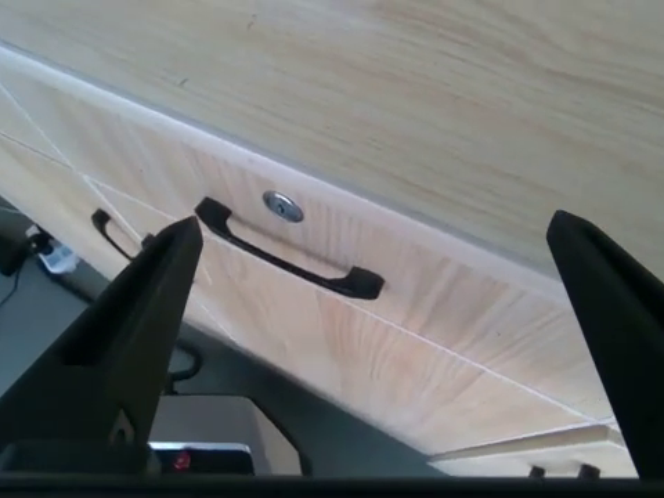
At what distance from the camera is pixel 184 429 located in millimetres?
746

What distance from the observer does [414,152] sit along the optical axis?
0.704 feet

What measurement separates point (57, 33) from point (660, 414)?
1.001 feet

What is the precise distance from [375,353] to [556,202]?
22.7 centimetres

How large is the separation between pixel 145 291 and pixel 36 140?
0.313 metres

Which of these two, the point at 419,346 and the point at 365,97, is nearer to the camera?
the point at 365,97

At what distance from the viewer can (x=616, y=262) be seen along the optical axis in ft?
0.324

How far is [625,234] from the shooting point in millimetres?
199

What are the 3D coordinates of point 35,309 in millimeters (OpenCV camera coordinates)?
(-708, 144, 1082)

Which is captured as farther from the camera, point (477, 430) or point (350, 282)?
point (477, 430)

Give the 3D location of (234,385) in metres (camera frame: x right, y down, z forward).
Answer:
(-0.218, 0.302, 1.004)

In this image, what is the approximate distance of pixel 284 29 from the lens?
0.818 feet

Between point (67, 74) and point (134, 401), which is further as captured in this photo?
point (67, 74)

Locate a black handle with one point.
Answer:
[287,264]

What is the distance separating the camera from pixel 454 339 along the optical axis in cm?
27.8

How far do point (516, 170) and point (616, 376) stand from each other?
13.9cm

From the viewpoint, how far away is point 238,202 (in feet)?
0.842

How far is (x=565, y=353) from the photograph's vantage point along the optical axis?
0.747ft
